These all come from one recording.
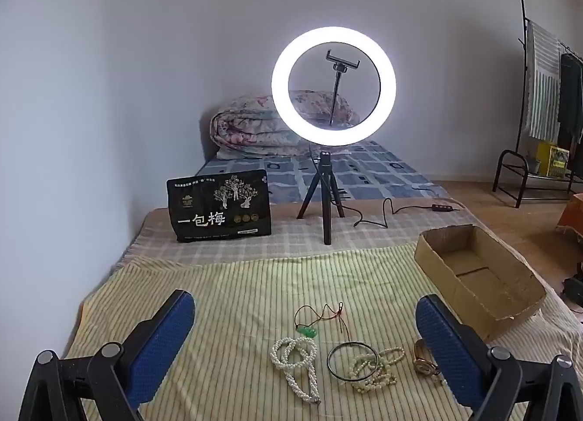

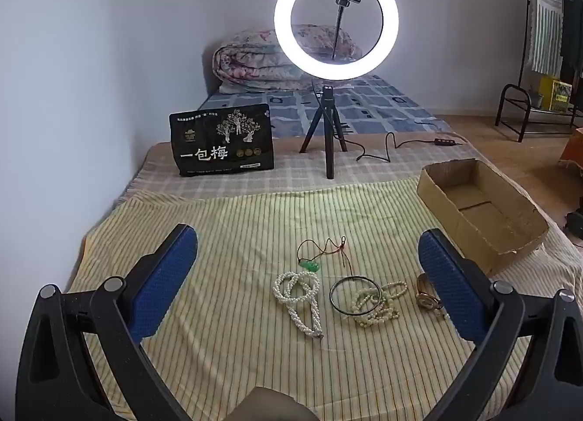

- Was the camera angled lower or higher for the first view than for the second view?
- Higher
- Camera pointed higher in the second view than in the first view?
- No
